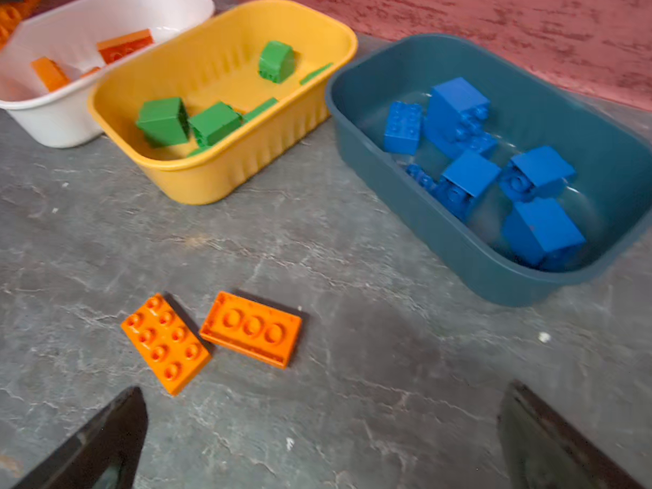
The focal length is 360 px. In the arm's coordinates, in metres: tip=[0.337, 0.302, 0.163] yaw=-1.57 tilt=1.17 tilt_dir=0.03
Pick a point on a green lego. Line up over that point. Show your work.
Green lego: pixel (275, 58)
Spot straight below the gripper: (333, 475)
Gap right in the picture ≈ -0.050 m
Gap up in the picture ≈ 0.364 m
Picture right, in the arm's axes = (cos(yaw), sin(yaw)) = (cos(-1.57), sin(-1.57)) = (0.001, -1.000)
Picture up, in the arm's axes = (-sin(yaw), cos(yaw)) = (1.000, 0.001)
Move = gap right × picture right + gap up × picture up = -0.050 × (0.001, -1.000) + 0.364 × (1.000, 0.001) = (0.364, 0.050) m
New position = tip + move = (0.337, 0.302) + (0.364, 0.050) = (0.701, 0.352) m
Length of the move = √(0.364² + 0.050²) = 0.367 m
Lined up before moving (within 0.02 m)? 0.367 ≥ 0.02, so no
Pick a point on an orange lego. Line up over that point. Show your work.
Orange lego: pixel (246, 326)
Spot straight below the gripper: (333, 475)
Gap right in the picture ≈ -0.057 m
Gap up in the picture ≈ 0.080 m
Picture right, in the arm's axes = (cos(yaw), sin(yaw)) = (cos(-1.57), sin(-1.57)) = (0.001, -1.000)
Picture up, in the arm's axes = (-sin(yaw), cos(yaw)) = (1.000, 0.001)
Move = gap right × picture right + gap up × picture up = -0.057 × (0.001, -1.000) + 0.080 × (1.000, 0.001) = (0.080, 0.057) m
New position = tip + move = (0.337, 0.302) + (0.080, 0.057) = (0.417, 0.359) m
Length of the move = √(0.080² + 0.057²) = 0.098 m
Lined up before moving (within 0.02 m)? 0.098 ≥ 0.02, so no
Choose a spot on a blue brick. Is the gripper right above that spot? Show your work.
Blue brick: pixel (404, 114)
Spot straight below the gripper: (333, 475)
Gap right in the picture ≈ 0.082 m
Gap up in the picture ≈ 0.269 m
Picture right, in the arm's axes = (cos(yaw), sin(yaw)) = (cos(-1.57), sin(-1.57)) = (0.001, -1.000)
Picture up, in the arm's axes = (-sin(yaw), cos(yaw)) = (1.000, 0.001)
Move = gap right × picture right + gap up × picture up = 0.082 × (0.001, -1.000) + 0.269 × (1.000, 0.001) = (0.269, -0.082) m
New position = tip + move = (0.337, 0.302) + (0.269, -0.082) = (0.606, 0.220) m
Length of the move = √(0.269² + (-0.082)²) = 0.281 m
Lined up (within 0.02 m)? 0.281 ≥ 0.02, so no
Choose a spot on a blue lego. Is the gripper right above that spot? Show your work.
Blue lego: pixel (536, 175)
Spot straight below the gripper: (333, 475)
Gap right in the picture ≈ 0.171 m
Gap up in the picture ≈ 0.178 m
Picture right, in the arm's axes = (cos(yaw), sin(yaw)) = (cos(-1.57), sin(-1.57)) = (0.001, -1.000)
Picture up, in the arm's axes = (-sin(yaw), cos(yaw)) = (1.000, 0.001)
Move = gap right × picture right + gap up × picture up = 0.171 × (0.001, -1.000) + 0.178 × (1.000, 0.001) = (0.178, -0.171) m
New position = tip + move = (0.337, 0.302) + (0.178, -0.171) = (0.515, 0.131) m
Length of the move = √(0.178² + (-0.171)²) = 0.247 m
Lined up (within 0.02 m)? 0.247 ≥ 0.02, so no
